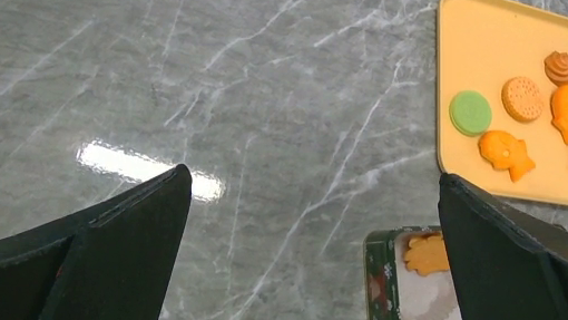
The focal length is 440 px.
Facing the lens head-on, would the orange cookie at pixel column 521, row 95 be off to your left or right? left
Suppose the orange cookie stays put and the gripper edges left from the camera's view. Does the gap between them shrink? no
